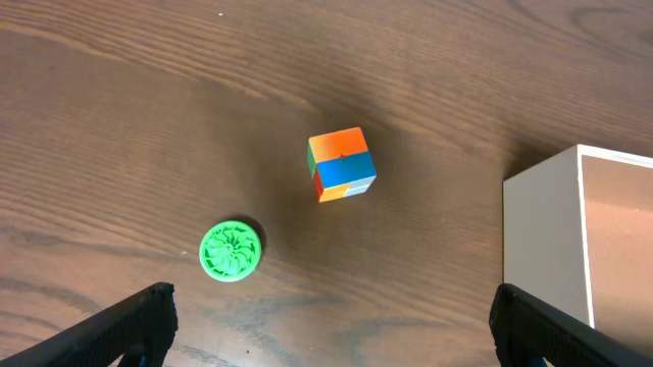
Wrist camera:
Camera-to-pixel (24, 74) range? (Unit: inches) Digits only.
13.1
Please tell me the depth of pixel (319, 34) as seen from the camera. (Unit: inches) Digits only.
15.4
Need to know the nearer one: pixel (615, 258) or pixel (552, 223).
pixel (552, 223)
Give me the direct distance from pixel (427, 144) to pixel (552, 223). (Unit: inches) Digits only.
5.6
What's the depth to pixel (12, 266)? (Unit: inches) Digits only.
11.0
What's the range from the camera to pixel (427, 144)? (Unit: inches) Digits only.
14.3
